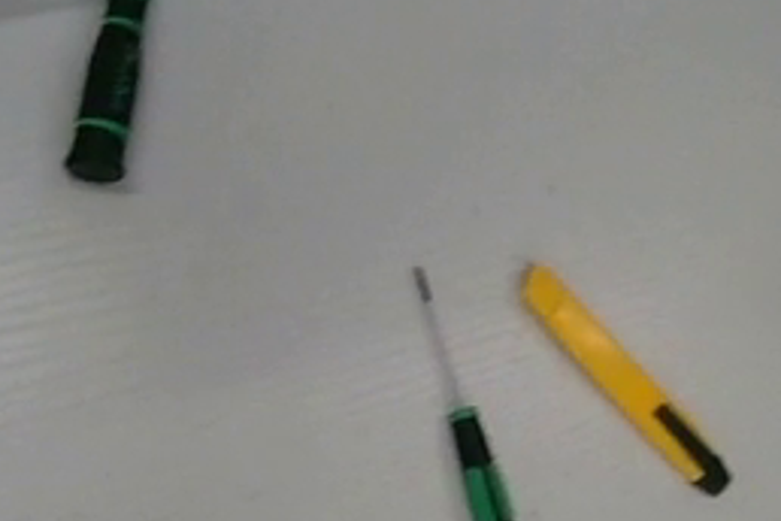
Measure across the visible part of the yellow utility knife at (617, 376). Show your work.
Physical span ≈ 10.2 cm
Opposite edges: (521, 272), (722, 490)
Span in the image = √((722 - 521)² + (490 - 272)²) = 297 px
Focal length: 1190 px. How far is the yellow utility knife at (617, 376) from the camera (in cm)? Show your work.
Distance = focal length · physical span / span in the image = 1190 · 10.2 / 297 = 40.9 cm
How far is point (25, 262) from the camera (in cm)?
35.1
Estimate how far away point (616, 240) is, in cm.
41.2
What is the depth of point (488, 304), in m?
0.395
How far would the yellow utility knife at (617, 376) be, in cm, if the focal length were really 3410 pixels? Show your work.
Distance = focal length · physical span / span in the image = 3410 · 10.2 / 297 = 117.1 cm
